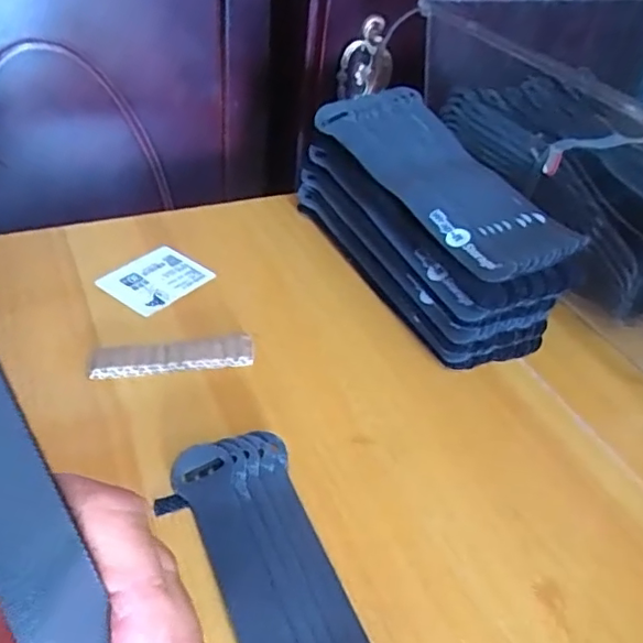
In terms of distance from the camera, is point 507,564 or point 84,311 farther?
point 84,311

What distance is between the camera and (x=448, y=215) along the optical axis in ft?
1.164

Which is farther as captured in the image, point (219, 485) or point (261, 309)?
point (261, 309)

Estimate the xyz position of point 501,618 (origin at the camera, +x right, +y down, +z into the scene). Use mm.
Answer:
(72, 119, 251)

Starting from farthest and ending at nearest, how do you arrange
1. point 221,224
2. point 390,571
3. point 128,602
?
point 221,224, point 390,571, point 128,602

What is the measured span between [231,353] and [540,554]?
0.592 ft

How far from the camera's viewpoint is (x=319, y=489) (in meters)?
0.288

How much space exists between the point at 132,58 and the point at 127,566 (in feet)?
1.541

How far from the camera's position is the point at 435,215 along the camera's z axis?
0.355 m

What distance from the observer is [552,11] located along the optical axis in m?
0.547

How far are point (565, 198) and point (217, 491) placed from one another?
278mm

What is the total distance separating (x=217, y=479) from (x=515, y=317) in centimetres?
18.4

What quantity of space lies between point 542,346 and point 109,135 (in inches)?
15.71

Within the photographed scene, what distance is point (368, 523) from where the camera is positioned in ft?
0.915

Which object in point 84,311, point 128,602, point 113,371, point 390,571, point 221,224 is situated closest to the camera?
point 128,602

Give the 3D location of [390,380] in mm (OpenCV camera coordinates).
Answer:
(38, 33, 349)

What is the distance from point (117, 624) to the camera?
0.449 ft

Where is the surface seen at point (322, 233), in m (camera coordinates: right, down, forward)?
(0.000, -0.064, 0.456)

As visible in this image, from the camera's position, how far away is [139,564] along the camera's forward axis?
0.144 metres

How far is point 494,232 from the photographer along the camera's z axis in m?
0.351

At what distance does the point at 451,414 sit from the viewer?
1.090 feet

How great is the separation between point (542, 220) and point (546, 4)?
268mm

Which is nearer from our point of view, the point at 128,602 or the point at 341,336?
the point at 128,602
